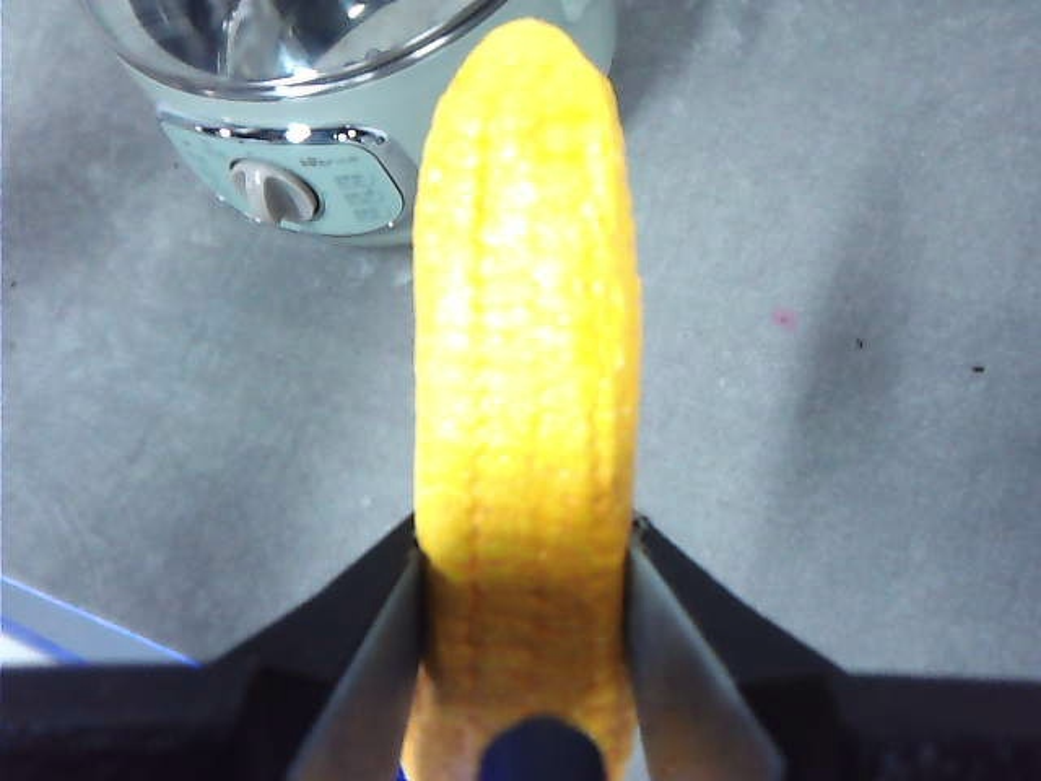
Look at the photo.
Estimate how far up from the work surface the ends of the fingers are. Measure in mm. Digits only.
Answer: 217
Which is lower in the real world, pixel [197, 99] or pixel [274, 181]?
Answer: pixel [274, 181]
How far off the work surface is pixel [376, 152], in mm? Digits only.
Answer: 101
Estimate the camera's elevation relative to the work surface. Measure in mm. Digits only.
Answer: 351
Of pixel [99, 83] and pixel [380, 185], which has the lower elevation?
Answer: pixel [99, 83]
